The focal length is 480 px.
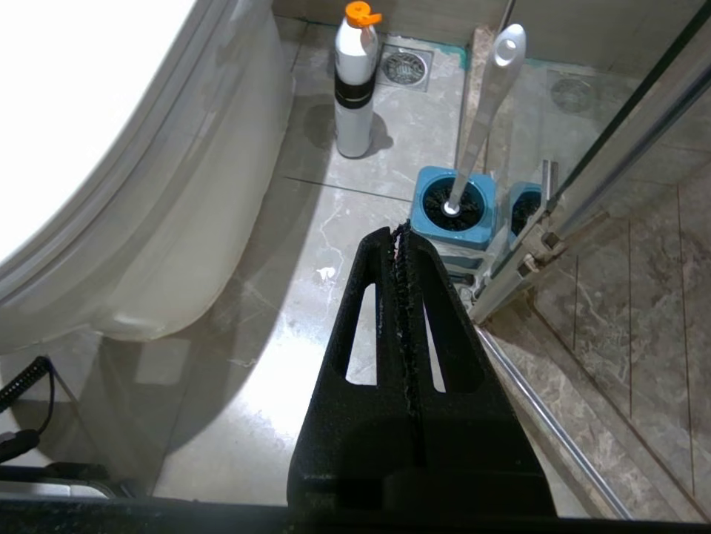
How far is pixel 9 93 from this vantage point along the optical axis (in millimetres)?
325

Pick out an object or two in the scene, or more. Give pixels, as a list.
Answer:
- toilet bowl (197,223)

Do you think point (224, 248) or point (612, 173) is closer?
point (612, 173)

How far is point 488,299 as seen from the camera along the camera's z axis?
22.87 inches

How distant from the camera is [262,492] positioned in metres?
0.627

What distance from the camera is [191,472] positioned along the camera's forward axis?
0.636 m

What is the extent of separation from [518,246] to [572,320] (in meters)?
0.275

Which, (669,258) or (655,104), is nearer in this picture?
(655,104)

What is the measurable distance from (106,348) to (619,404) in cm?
74.3

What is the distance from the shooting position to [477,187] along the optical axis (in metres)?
0.611

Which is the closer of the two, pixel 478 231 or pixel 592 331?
pixel 478 231

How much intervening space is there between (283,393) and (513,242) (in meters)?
0.385

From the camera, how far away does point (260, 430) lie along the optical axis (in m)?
0.658

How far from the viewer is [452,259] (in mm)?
625

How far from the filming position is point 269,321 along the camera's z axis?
2.342 ft

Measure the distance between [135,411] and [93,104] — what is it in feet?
1.602

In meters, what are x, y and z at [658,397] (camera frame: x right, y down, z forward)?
(0.418, 0.180, 0.651)

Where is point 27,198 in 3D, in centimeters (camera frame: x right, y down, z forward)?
(-21.2, -4.4, 29.7)
